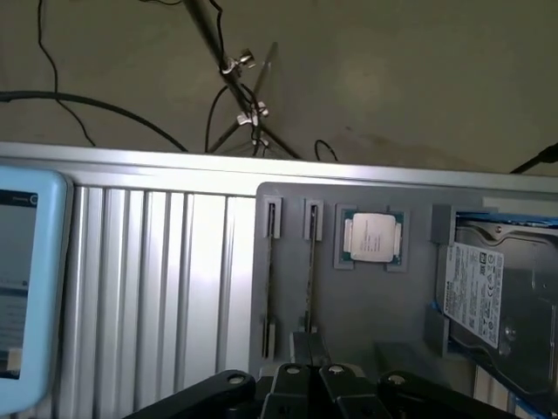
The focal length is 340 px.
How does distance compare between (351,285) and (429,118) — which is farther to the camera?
(429,118)

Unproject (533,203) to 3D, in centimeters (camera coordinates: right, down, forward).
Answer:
(24.0, -0.9, 31.9)

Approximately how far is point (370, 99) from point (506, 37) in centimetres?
51.1

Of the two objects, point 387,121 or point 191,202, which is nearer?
point 191,202

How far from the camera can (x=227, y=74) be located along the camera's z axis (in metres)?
0.503

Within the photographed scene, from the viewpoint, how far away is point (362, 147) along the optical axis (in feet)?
3.828

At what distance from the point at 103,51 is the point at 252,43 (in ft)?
1.731

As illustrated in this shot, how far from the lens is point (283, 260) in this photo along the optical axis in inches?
12.50

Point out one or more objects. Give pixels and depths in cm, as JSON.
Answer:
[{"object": "grey plastic tray", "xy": [374, 305], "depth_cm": 31.7}, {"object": "long thin ram stick", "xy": [311, 262], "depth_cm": 30.4}]

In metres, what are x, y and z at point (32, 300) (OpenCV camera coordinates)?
(-0.214, 0.076, 0.296)

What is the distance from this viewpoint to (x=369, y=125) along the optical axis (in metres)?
1.168

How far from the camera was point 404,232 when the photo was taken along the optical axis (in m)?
0.304

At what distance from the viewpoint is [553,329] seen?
175mm

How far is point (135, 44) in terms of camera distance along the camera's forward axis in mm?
1192

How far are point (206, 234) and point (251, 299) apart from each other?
0.075 metres

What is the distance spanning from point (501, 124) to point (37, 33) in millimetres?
1653

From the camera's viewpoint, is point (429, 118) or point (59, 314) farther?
point (429, 118)

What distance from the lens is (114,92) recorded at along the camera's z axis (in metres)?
1.194
